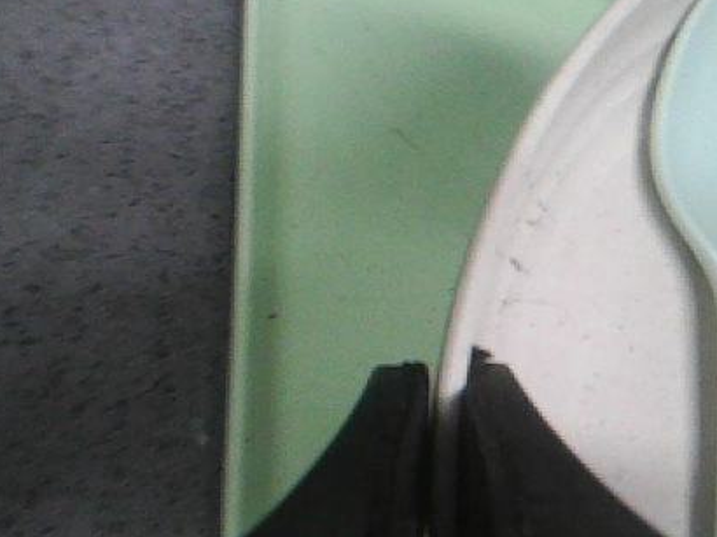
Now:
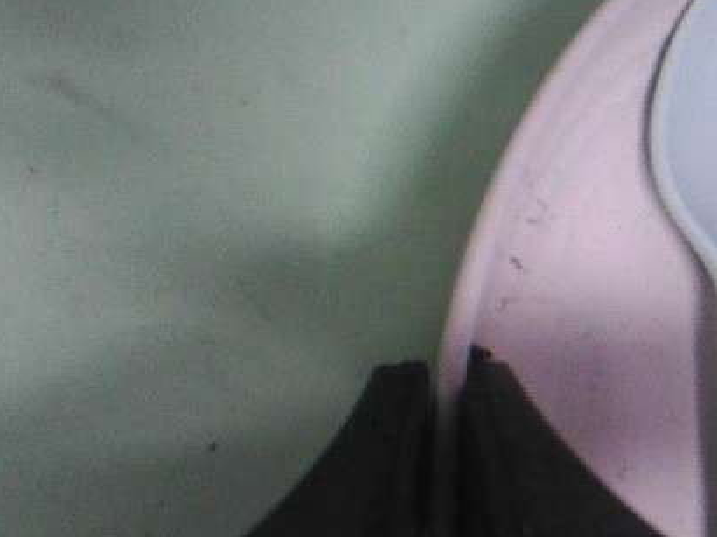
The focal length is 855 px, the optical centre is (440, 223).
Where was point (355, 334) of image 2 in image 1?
hidden
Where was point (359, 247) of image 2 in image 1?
hidden
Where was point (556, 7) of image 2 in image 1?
hidden
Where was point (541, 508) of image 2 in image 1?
on the gripper
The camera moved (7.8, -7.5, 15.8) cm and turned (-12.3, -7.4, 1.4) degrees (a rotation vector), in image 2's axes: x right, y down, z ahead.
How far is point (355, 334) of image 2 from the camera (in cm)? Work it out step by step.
Same point in image 1: hidden, so can't triangulate
Estimated depth ≈ 13.7 cm
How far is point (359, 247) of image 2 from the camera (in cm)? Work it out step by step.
Same point in image 1: hidden, so can't triangulate
Estimated depth ≈ 13.9 cm
